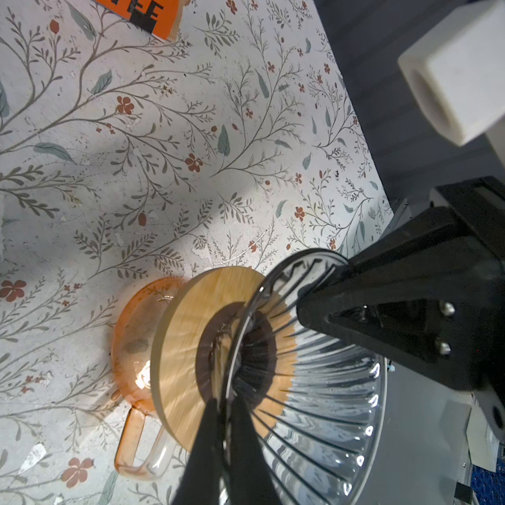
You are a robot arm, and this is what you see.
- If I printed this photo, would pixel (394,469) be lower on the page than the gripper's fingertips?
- Yes.
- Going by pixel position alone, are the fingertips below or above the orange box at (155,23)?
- In the photo, the fingertips are below the orange box at (155,23).
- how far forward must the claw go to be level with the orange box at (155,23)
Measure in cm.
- 26.0 cm or so.
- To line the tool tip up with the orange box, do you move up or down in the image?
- Nudge it up.
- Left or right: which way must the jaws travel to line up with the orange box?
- Left, no doubt.
